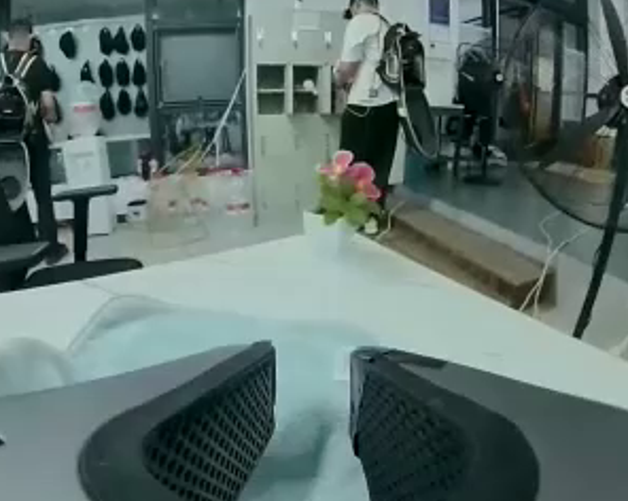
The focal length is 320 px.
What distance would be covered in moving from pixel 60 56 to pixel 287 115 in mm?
2383

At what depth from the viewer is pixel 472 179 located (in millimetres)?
3051

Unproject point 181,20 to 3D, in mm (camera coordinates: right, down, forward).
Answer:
(-1314, -2184, 2466)

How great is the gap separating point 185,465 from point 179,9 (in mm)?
3560

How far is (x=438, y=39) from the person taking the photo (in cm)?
288.7

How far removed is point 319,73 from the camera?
2.396 m

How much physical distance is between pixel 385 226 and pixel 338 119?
3.385 ft

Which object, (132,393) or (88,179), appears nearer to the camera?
(132,393)

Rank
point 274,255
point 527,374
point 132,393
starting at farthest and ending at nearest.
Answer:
point 274,255 > point 527,374 > point 132,393

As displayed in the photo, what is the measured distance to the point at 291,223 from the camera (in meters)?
2.740

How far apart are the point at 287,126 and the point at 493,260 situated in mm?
1848

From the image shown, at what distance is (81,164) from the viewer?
7.306 ft

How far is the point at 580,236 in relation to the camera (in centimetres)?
165.3

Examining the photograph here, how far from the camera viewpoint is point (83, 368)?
0.270 metres

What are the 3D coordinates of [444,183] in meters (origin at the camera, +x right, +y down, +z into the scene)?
(1.273, -0.621, 2.934)

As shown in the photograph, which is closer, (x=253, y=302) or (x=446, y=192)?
(x=253, y=302)

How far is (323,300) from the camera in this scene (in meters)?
0.399

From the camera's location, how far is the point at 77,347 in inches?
11.56

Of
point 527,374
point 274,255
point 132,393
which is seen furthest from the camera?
point 274,255

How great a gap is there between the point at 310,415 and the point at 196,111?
320.9 cm

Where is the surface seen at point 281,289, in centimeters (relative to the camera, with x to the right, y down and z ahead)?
(-4.2, 5.2, 42.0)

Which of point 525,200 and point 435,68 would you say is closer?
point 525,200

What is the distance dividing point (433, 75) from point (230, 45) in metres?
2.200
